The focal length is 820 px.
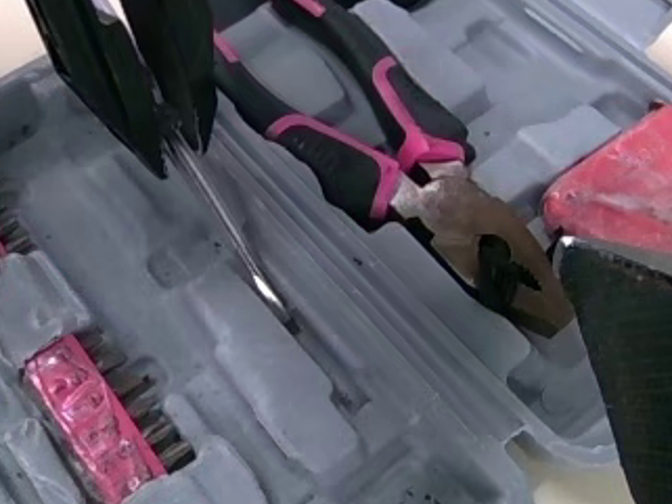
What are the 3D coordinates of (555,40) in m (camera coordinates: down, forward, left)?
(-0.071, 0.286, -0.073)

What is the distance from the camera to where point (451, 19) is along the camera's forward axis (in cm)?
29.4

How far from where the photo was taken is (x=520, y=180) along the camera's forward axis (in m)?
0.25

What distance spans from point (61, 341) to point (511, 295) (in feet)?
0.40

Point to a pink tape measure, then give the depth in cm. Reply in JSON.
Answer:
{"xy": [664, 191], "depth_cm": 24.5}

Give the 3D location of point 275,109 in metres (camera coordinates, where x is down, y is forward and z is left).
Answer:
(-0.045, 0.259, 0.020)

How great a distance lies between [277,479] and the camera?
21.1 centimetres

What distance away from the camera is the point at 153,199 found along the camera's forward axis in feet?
0.80

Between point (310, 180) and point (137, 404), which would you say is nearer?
point (137, 404)

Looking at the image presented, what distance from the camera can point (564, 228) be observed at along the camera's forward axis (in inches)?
9.63

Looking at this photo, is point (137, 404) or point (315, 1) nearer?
point (137, 404)

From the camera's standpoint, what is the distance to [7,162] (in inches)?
9.81

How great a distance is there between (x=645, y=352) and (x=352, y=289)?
5.43 inches

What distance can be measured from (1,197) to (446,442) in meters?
0.15

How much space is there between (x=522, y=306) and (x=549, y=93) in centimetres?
8.7

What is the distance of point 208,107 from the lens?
0.692ft

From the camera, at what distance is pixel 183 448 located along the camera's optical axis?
8.24 inches

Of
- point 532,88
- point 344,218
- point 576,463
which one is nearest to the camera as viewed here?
point 576,463
